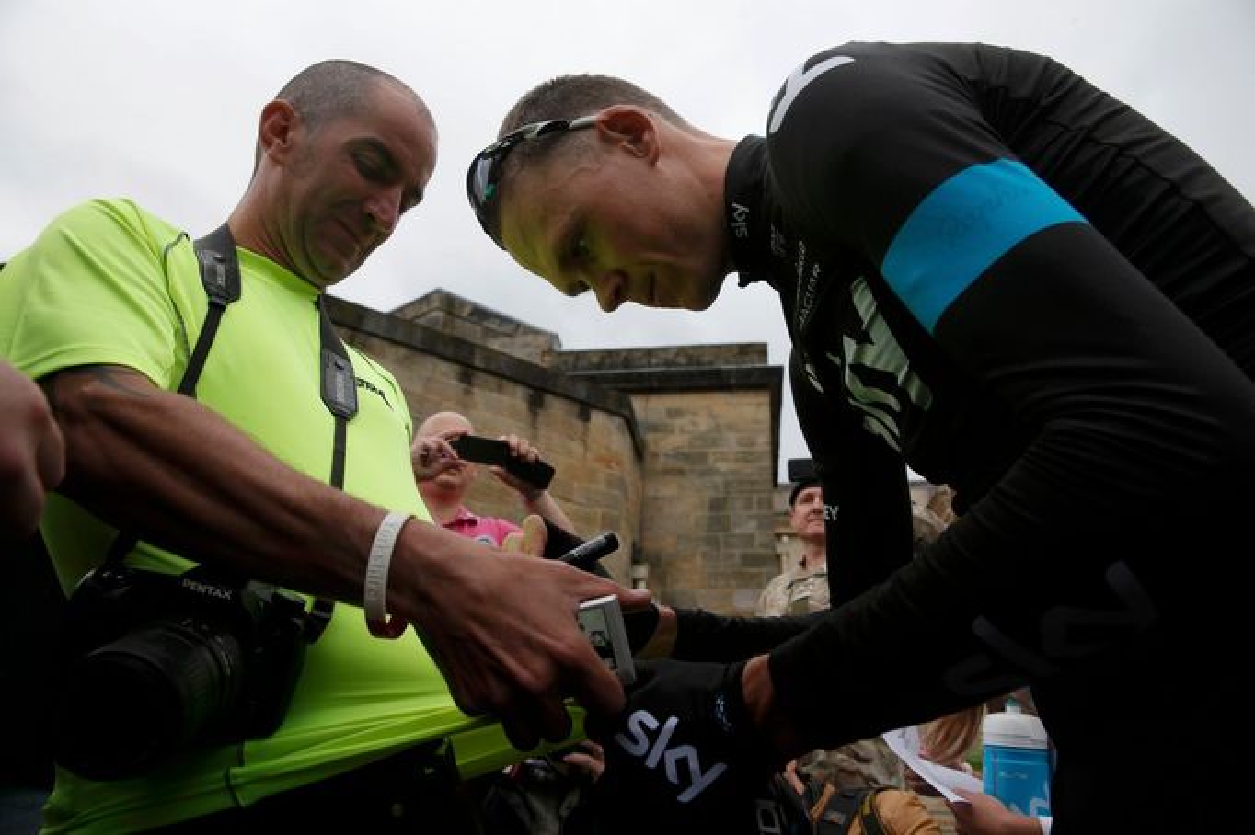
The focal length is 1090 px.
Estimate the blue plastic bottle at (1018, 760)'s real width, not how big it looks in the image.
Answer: 6.6 cm
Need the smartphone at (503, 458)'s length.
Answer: 13.6 cm
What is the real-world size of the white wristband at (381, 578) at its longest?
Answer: 7.0 cm
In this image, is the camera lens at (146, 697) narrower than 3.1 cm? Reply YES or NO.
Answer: NO
